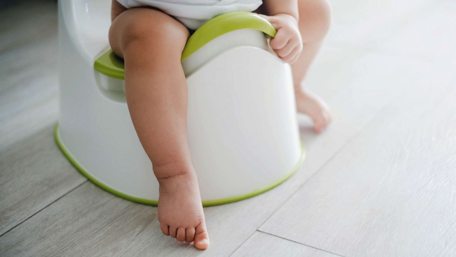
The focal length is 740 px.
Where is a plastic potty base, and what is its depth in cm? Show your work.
Position in the image: (156, 202)
Edges: (68, 160), (287, 178)
Size in pixels = sqrt((287 - 68)**2 + (178 - 160)**2) = 220 px
Actual size ~ 27.0 cm
Depth = focal length * actual size / size in pixels = 740 * 27.0 / 220 = 90.8 cm
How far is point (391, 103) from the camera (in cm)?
107.5
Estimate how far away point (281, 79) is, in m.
0.883
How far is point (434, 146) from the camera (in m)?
0.945
